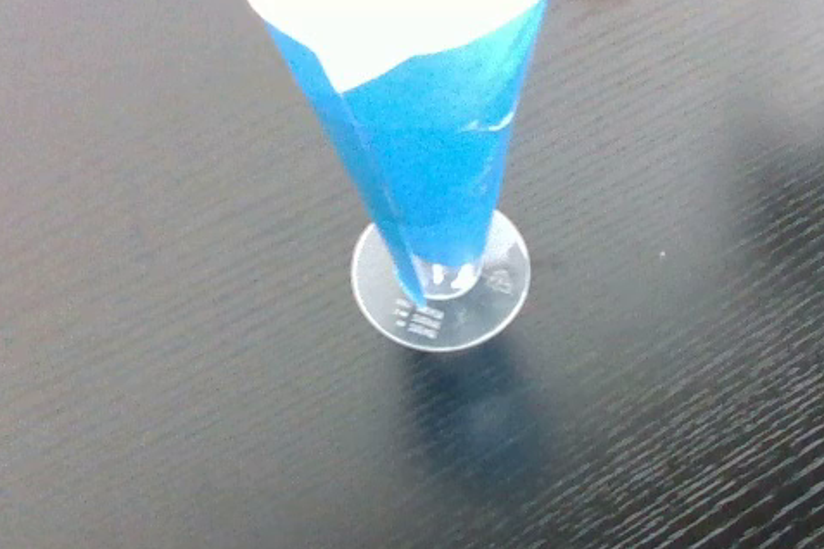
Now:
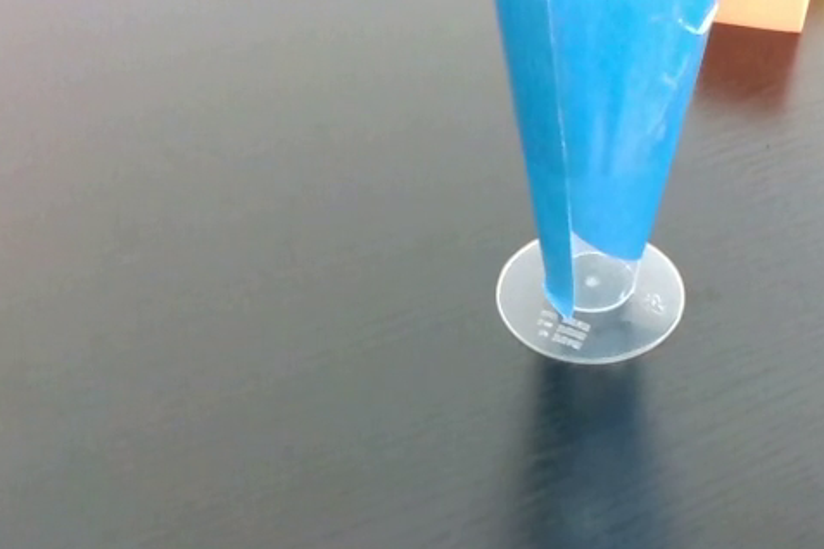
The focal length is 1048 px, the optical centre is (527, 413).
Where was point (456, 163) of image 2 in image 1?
[300, 116]
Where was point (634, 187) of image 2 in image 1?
[464, 224]
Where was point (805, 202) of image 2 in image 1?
[640, 144]
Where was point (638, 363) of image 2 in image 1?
[488, 347]
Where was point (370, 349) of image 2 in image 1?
[241, 352]
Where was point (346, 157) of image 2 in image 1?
[188, 117]
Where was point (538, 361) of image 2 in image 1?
[397, 353]
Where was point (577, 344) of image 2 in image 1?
[433, 333]
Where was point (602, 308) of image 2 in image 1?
[451, 294]
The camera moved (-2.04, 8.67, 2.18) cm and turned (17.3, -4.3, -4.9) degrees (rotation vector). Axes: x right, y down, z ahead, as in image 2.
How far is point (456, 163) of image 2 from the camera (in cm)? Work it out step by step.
In image 1: (300, 116)
Lens distortion: small
Corrected for the turn = (300, 116) rotated by (-17.3, 4.3, 4.9) degrees = (400, 427)
Shift in y = 427 - 163 = 264 px
Pixels from centre = 427 - 413 = 14 px
Depth = (focal length * move down - pixels from centre * move ahead) / shift = (1048 * 8.67 - 14 * 2.18) / 264 = (9086.16 - 30.52) / 264 = 9055.64 / 264 = 34.3 cm
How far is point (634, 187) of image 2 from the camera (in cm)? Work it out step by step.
In image 1: (464, 224)
Lens distortion: small
Corrected for the turn = (464, 224) rotated by (-17.3, 4.3, 4.9) degrees = (546, 542)
Shift in y = 542 - 187 = 355 px
Pixels from centre = 542 - 413 = 129 px
Depth = (focal length * move down - pixels from centre * move ahead) / shift = (1048 * 8.67 - 129 * 2.18) / 355 = (9086.16 - 281.22) / 355 = 8804.94 / 355 = 24.8 cm
